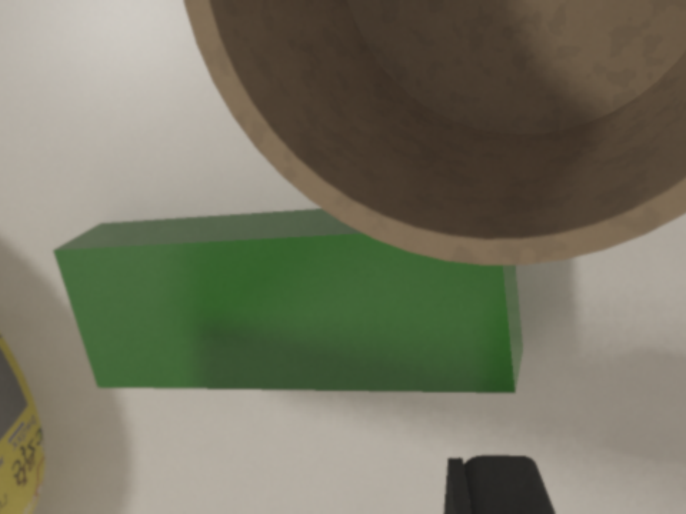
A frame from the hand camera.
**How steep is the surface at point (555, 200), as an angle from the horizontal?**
89°

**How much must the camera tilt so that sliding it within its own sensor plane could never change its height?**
29°

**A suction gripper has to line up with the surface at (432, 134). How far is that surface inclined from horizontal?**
84°

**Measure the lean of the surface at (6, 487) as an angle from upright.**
8°

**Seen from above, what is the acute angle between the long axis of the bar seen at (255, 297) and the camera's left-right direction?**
10°

